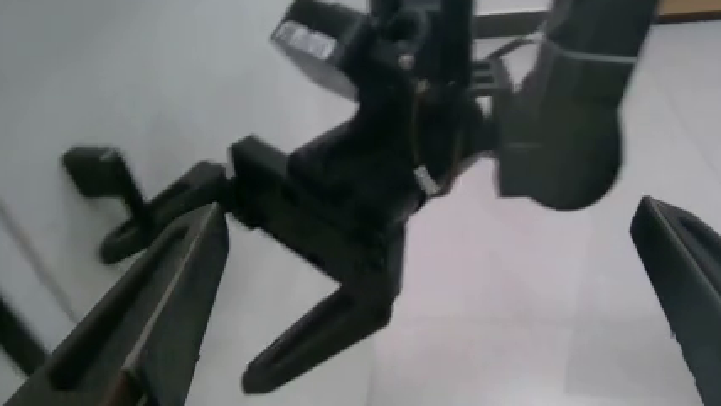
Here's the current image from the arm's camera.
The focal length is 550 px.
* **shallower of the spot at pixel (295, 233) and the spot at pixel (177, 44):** the spot at pixel (295, 233)
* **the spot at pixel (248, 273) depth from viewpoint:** 44 cm
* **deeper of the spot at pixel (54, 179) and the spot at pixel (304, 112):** the spot at pixel (304, 112)
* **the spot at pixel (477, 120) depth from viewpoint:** 28 cm
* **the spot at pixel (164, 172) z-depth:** 34 cm
